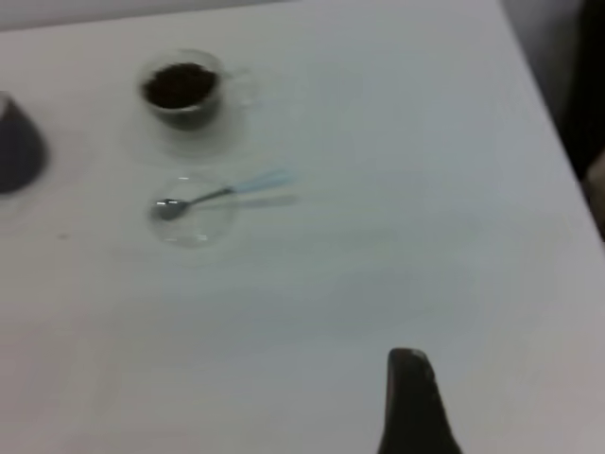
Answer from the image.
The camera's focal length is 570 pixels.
(1) From the spot at (x=275, y=411), how far is the spot at (x=206, y=310), in mm?
Solution: 111 mm
(2) Checking: how far is the spot at (x=573, y=90) from my camera right now, in mm?
Solution: 923 mm
(3) If you stretched a string from the spot at (x=146, y=441) straight to the spot at (x=466, y=340), how long would it be, in mm?
Solution: 277 mm
(4) Report the point-to-point distance between the spot at (x=573, y=90) and the spot at (x=95, y=396). Use mm.
Solution: 832 mm
(5) Compute the depth of the spot at (x=275, y=411) in camera coordinates. Use mm.
Solution: 472 mm
(6) Please tell me the depth of the spot at (x=176, y=296) as seen from the camera. Use mm.
Solution: 530 mm
